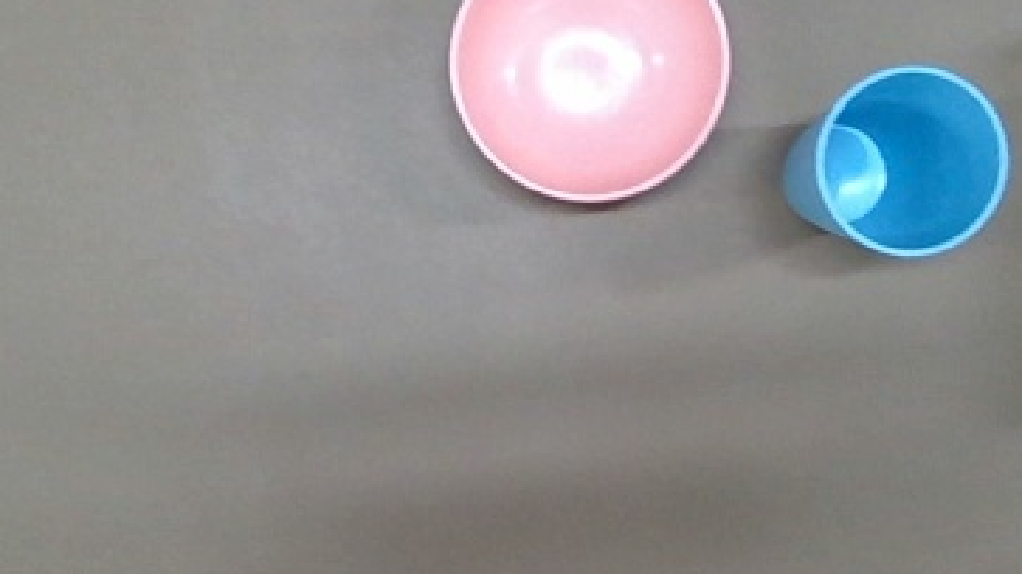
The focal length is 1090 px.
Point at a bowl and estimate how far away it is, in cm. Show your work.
Position in the image: (587, 54)
Edge pixels: (451, 61), (730, 61)
Size in pixels = 730 - 451 = 279 px
Actual size ≈ 13.6 cm
Depth = focal length · actual size / size in pixels = 1090 · 13.6 / 279 = 53.1 cm
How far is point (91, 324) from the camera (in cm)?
59.5
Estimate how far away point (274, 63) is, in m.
0.584
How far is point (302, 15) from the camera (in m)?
0.582
